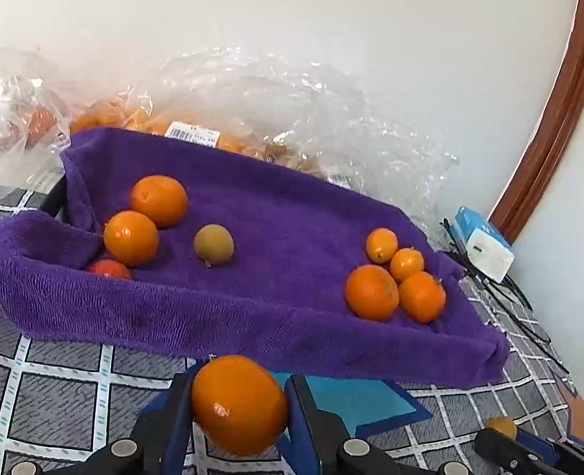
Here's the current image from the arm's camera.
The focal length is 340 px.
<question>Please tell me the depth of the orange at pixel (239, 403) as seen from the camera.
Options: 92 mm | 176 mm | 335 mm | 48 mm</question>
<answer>92 mm</answer>
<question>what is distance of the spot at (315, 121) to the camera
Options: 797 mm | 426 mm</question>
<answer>426 mm</answer>
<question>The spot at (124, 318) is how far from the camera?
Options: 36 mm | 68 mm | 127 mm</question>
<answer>127 mm</answer>
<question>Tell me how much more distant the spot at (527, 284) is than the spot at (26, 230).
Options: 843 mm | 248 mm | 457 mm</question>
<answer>457 mm</answer>
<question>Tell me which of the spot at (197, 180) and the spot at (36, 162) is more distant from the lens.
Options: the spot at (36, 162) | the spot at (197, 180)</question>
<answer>the spot at (197, 180)</answer>
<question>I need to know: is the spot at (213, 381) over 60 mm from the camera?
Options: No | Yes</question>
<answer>Yes</answer>
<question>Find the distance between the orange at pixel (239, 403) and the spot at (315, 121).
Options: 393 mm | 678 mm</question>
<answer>393 mm</answer>
